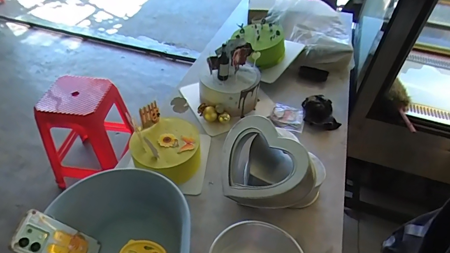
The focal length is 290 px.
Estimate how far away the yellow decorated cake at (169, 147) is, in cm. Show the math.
Edges: (131, 136), (199, 166)
True span ≈ 19.1 cm
Span in pixels = √((199 - 131)² + (166 - 136)²) = 74 px
Distance from the camera = focal length · true span / span in pixels = 290 · 19.1 / 74 = 74.9 cm
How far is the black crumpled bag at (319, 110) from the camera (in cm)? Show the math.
Edges: (302, 102), (341, 125)
True span ≈ 14.5 cm
Span in pixels = √((341 - 302)² + (125 - 102)²) = 45 px
Distance from the camera = focal length · true span / span in pixels = 290 · 14.5 / 45 = 93.4 cm
